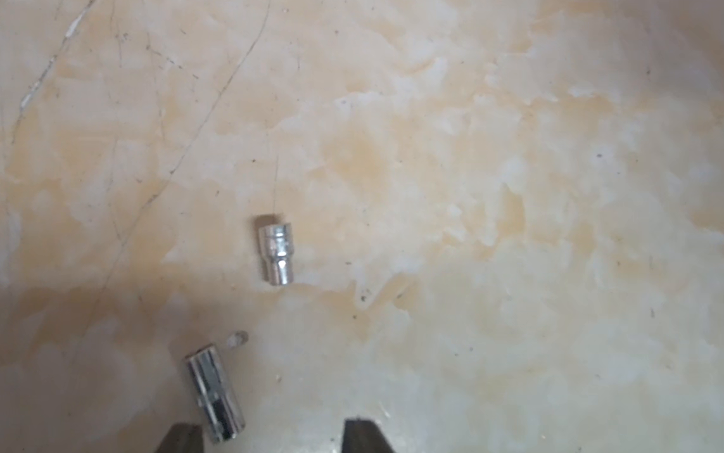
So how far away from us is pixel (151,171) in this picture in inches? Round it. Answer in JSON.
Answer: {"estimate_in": 5}
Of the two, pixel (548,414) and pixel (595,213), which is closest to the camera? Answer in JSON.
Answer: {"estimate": "pixel (548,414)"}
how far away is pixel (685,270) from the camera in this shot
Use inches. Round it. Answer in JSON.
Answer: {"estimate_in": 9}
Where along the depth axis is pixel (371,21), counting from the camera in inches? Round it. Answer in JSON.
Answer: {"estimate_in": 7}
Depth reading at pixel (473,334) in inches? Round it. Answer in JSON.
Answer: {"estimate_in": 7}
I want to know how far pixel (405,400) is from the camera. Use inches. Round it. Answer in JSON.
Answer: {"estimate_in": 6}
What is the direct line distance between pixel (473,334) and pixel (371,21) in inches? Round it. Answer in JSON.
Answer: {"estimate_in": 5}
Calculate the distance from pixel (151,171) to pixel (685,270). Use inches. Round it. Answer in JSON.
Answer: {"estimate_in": 10}
